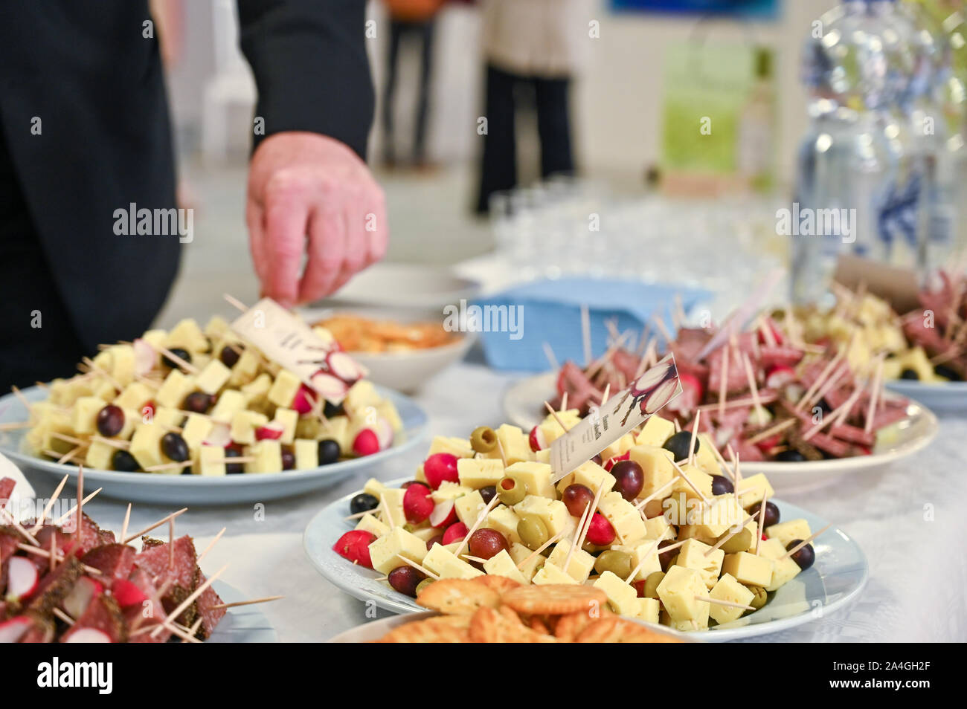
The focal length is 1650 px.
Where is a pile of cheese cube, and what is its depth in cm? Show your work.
Position in the image: (619, 514)
Edges: (367, 490), (805, 537)
Apparent size = sqrt((805 - 367)^2 + (537 - 490)^2) = 441 px
Actual size ≈ 22.5 cm
Distance from the camera = focal length * actual size / apparent size = 1650 * 22.5 / 441 = 84.2 cm
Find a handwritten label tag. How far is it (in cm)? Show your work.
Position in the image: (299, 348)
Edges: (245, 312), (351, 384)
Apparent size = sqrt((351 - 245)^2 + (384 - 312)^2) = 128 px
Actual size ≈ 8.1 cm
Distance from the camera = focal length * actual size / apparent size = 1650 * 8.1 / 128 = 104.4 cm
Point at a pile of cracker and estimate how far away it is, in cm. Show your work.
Position in the image: (519, 613)
Edges: (386, 634), (679, 640)
Apparent size = sqrt((679 - 386)^2 + (640 - 634)^2) = 293 px
Actual size ≈ 13.4 cm
Distance from the camera = focal length * actual size / apparent size = 1650 * 13.4 / 293 = 75.5 cm
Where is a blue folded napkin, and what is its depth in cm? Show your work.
Position in the image: (561, 316)
Edges: (470, 326), (708, 292)
Apparent size = sqrt((708 - 470)^2 + (326 - 292)^2) = 240 px
Actual size ≈ 20.1 cm
Distance from the camera = focal length * actual size / apparent size = 1650 * 20.1 / 240 = 138.2 cm
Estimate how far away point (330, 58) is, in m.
1.21
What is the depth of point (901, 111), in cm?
159.2
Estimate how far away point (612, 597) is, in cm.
79.7
